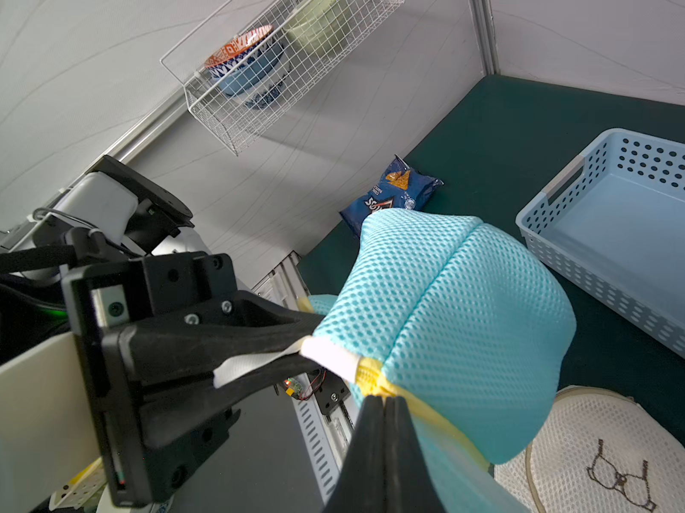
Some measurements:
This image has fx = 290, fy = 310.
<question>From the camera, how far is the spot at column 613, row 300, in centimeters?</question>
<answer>about 33.1 centimeters</answer>
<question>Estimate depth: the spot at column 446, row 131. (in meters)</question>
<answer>about 0.748 meters</answer>
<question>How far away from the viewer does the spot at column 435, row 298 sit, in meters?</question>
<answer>about 0.109 meters</answer>
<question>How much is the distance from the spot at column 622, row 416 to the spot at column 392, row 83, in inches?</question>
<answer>about 27.9 inches</answer>
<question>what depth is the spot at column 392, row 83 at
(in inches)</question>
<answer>about 26.8 inches</answer>
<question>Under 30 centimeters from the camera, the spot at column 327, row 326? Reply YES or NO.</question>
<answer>YES</answer>
